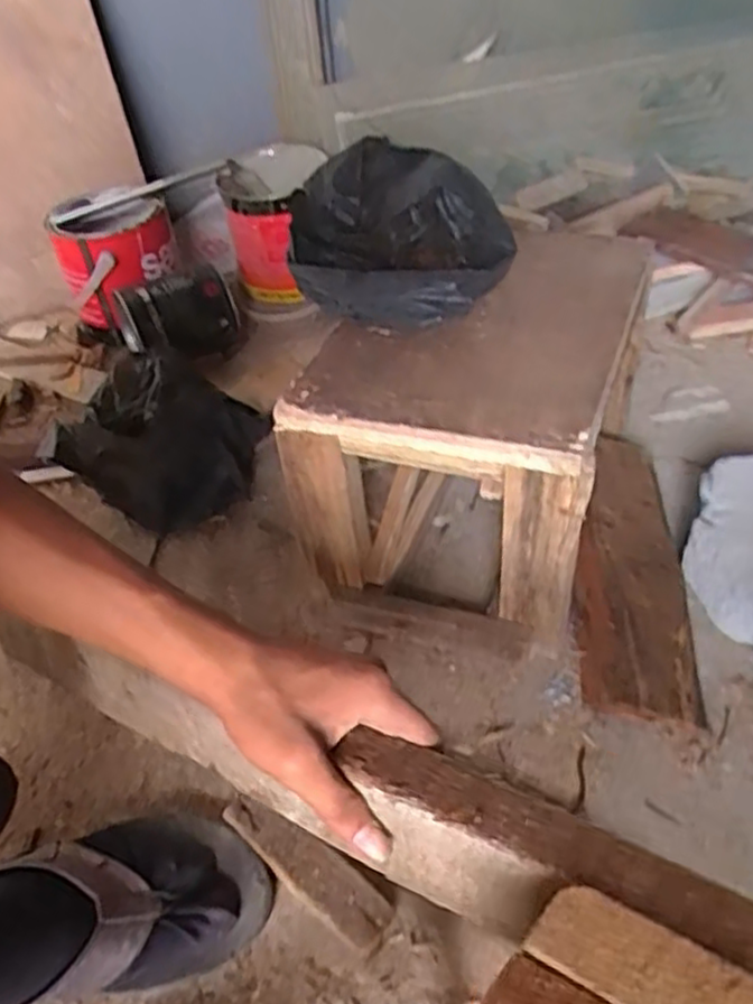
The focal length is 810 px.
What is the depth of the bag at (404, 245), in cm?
65.7
